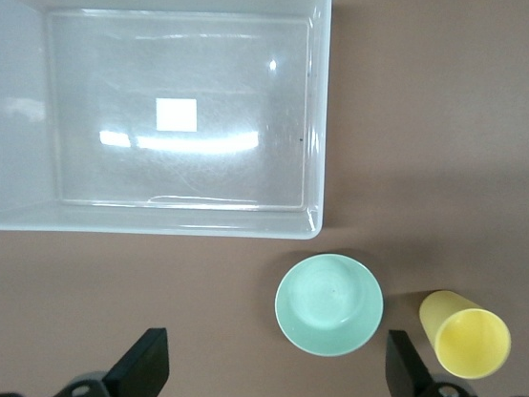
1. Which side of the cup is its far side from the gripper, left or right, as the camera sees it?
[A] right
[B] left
[A]
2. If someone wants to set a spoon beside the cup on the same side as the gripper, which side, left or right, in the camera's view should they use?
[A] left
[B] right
[A]
